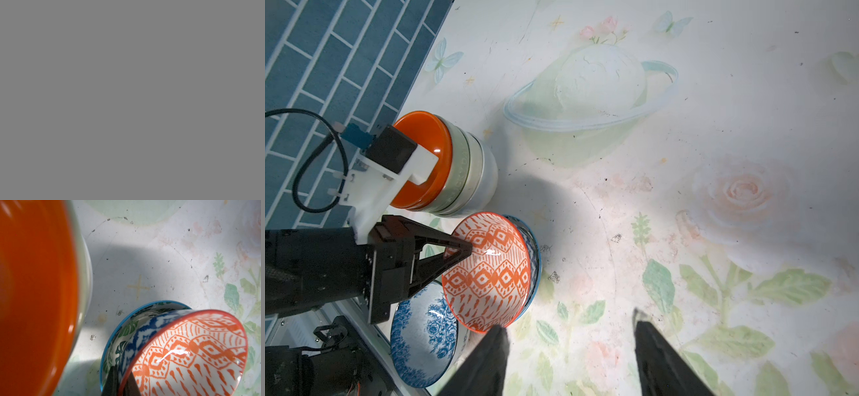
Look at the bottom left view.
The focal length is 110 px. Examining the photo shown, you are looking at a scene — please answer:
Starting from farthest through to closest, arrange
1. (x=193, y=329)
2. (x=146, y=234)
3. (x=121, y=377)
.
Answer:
(x=146, y=234) > (x=193, y=329) > (x=121, y=377)

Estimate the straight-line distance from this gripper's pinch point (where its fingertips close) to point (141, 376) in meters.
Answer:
0.04

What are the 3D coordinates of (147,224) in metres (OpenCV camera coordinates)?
(0.021, -0.086, 0.147)

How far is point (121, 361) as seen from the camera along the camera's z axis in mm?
79

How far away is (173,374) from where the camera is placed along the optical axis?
132mm

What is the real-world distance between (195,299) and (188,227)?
98 millimetres

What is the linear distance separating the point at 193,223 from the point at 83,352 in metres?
0.22

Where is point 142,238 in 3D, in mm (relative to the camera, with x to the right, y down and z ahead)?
(15, -71, 147)

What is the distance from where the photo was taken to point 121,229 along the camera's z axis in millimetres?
137

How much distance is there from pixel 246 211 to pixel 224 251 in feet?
0.22

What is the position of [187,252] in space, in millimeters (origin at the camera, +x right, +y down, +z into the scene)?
(80, -61, 170)

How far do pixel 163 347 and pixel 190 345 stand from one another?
0.105 feet

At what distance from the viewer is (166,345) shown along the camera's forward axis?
129 mm

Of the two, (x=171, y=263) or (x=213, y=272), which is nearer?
(x=171, y=263)

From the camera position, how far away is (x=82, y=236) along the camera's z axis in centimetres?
12.3

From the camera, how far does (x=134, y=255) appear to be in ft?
0.48

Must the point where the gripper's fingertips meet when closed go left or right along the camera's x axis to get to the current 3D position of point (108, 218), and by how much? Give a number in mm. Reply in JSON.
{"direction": "left", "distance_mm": 18}

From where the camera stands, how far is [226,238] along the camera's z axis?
19.0 cm

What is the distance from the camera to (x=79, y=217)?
0.12 meters

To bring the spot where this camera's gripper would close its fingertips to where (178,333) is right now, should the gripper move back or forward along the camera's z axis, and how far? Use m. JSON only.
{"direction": "forward", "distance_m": 0.036}

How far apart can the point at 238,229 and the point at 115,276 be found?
0.21 metres

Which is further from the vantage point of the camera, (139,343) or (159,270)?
(159,270)

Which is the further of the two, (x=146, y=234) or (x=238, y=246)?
(x=238, y=246)

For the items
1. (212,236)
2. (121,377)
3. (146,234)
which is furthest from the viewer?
(212,236)

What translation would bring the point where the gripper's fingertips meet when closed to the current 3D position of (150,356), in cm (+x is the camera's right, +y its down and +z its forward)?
(3.1, 0.7, 3.3)

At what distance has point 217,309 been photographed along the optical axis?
20.0 cm

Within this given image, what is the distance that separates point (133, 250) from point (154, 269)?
0.122 ft
